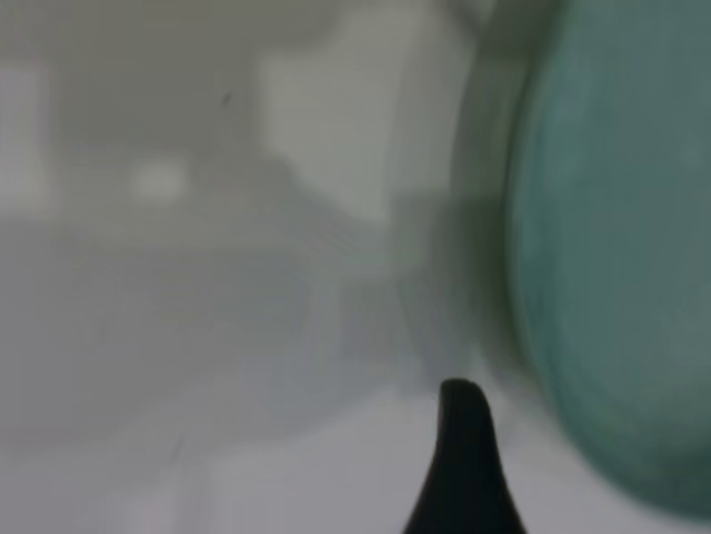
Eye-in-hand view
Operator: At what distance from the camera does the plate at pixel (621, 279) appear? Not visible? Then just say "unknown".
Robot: 20.2 cm
